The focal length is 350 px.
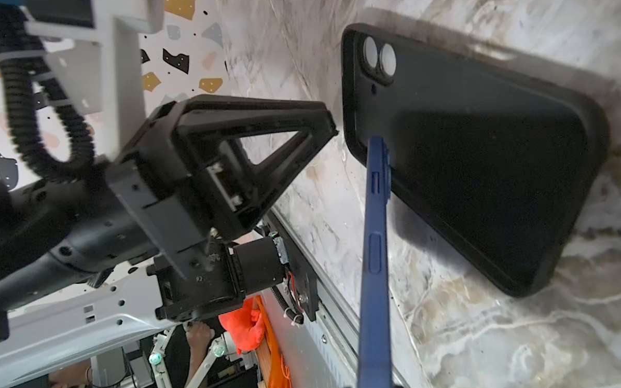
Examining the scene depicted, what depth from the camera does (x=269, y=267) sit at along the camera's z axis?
1.513 feet

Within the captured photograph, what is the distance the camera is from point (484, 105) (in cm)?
12.5

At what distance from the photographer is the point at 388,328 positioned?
8.2 cm

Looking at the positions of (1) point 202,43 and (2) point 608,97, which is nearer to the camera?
(2) point 608,97

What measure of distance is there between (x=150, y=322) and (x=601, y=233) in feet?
1.388

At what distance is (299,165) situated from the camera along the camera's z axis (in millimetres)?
213

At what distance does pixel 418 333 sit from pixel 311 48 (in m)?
0.210

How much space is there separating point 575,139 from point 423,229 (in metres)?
0.098

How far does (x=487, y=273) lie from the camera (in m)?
0.135

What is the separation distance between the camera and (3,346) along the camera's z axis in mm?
388

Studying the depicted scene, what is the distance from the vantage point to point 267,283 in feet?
1.519

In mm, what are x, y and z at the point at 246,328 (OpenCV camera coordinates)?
(-137, 286, 821)

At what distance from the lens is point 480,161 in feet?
0.434

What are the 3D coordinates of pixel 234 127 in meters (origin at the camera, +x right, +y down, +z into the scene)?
(-0.036, -0.031, 0.190)

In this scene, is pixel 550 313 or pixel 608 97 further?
pixel 550 313

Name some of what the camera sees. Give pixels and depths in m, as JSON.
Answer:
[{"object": "blue-edged phone", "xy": [375, 275], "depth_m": 0.098}]

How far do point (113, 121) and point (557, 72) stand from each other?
18.8 cm

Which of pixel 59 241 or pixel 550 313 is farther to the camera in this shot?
pixel 59 241
